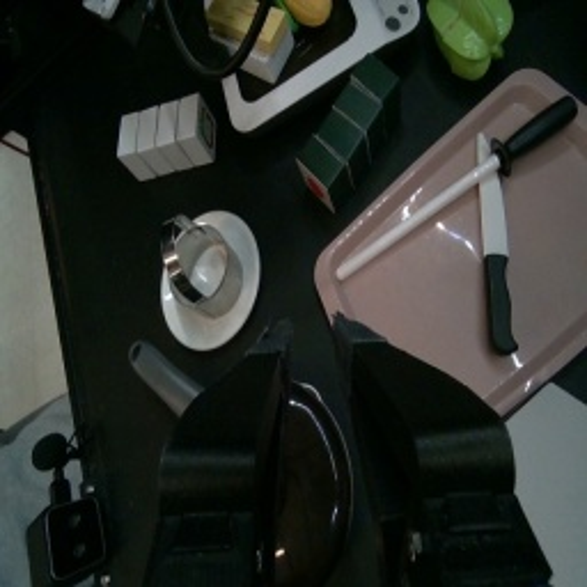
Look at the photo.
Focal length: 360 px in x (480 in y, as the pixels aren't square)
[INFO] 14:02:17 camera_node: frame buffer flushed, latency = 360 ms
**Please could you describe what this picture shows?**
A black gripper is held over a dark table set with a cup on a saucer, rows of white and dark green blocks, a pan, and a pink tray holding a knife and a sharpening rod.

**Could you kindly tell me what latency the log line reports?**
The log line reports a latency of 360 ms.

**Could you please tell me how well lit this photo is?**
The photo is rather dim, with dark areas across much of the scene.

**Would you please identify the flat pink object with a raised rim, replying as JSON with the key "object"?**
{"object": "tray"}

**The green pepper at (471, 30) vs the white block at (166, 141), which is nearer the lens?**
the green pepper

